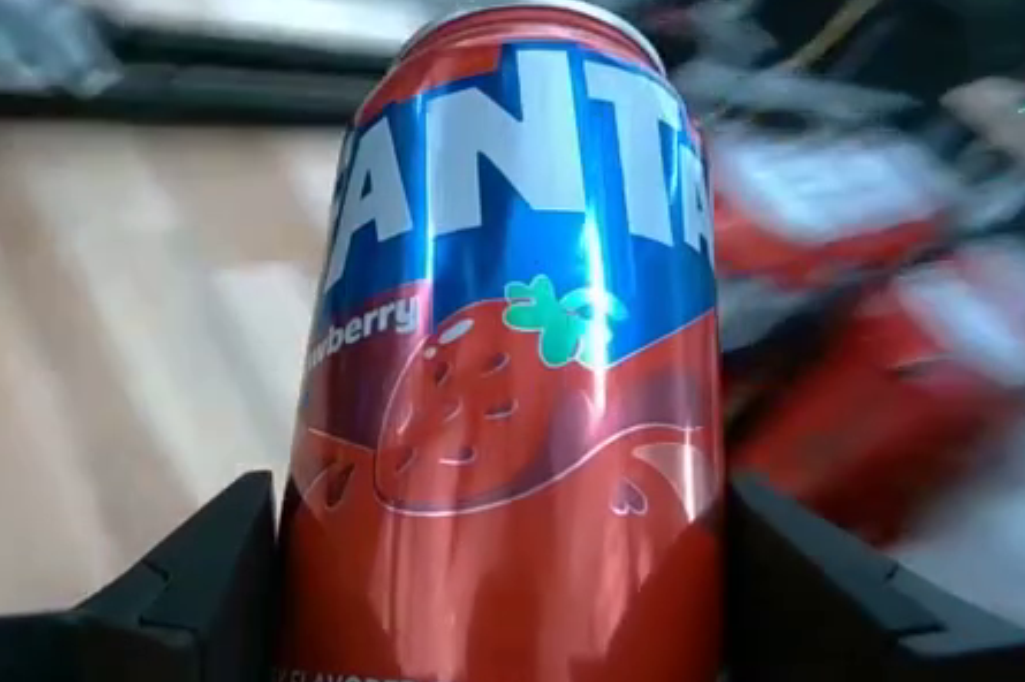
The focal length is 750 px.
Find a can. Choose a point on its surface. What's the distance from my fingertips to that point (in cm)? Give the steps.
Where the fingertips would meet: pixel (499, 512), depth: about 10.9 cm
Can: pixel (498, 641), depth: about 7.6 cm
Ahead = object depth - fingertip depth = 7.6 - 10.9 = -3.3 cm
Right of the fingertips: about -0.3 cm
Down from the fingertips: about 0.8 cm
Distance = sqrt(ahead^2 + right^2 + down^2) = sqrt((-3.3)^2 + (-0.3)^2 + 0.8^2) = 3.4 cm
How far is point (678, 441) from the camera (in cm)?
8.9
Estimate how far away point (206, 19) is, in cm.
47.6
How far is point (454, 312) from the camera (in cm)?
9.0
